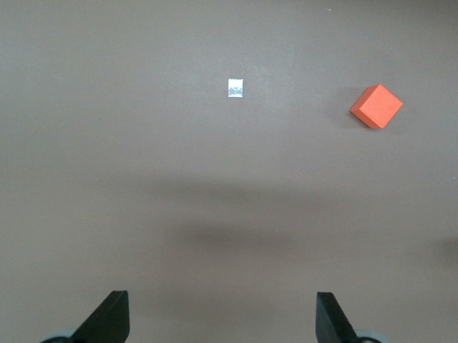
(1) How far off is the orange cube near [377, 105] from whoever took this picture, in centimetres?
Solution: The camera is 48.8 cm from the orange cube near [377, 105].
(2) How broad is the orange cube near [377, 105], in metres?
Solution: It measures about 0.058 m.
